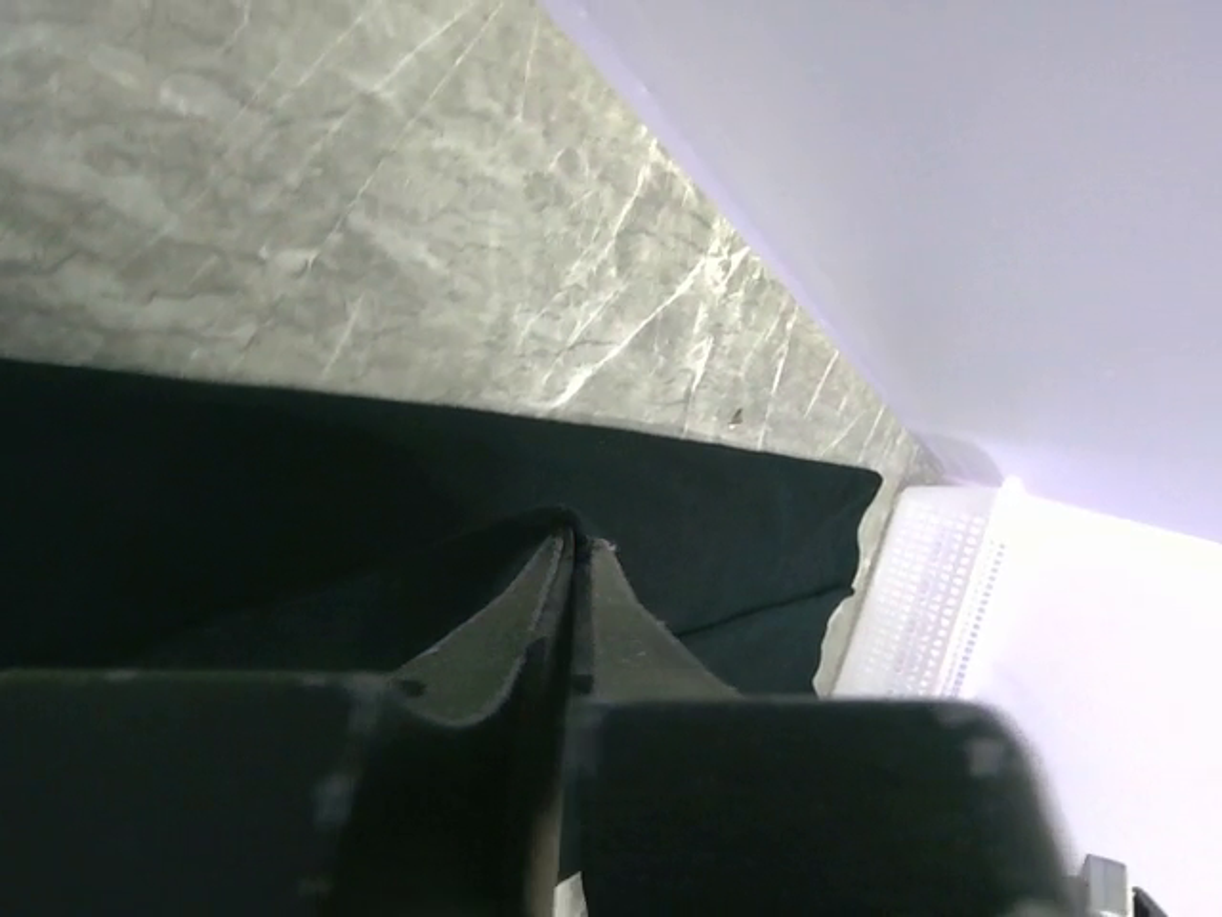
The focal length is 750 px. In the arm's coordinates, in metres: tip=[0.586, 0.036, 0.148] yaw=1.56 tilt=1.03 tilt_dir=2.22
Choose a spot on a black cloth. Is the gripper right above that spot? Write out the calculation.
Black cloth: pixel (193, 524)
Spot straight below the gripper: (261, 439)
Gap right in the image ≈ -0.024 m
Gap up in the image ≈ -0.019 m
Image right, in the arm's axes = (cos(yaw), sin(yaw)) = (cos(1.56), sin(1.56)) = (0.011, 1.000)
Image up, in the arm's axes = (-sin(yaw), cos(yaw)) = (-1.000, 0.011)
Move = gap right * image right + gap up * image up = -0.024 * (0.011, 1.000) + (-0.019) * (-1.000, 0.011) = (0.019, -0.024) m
Target = tip + move = (0.586, 0.036) + (0.019, -0.024) = (0.605, 0.012) m
Distance to move = sqrt(0.019^2 + (-0.024)^2) = 0.031 m
Lined up (within 0.02 m)? 0.031 >= 0.02, so no
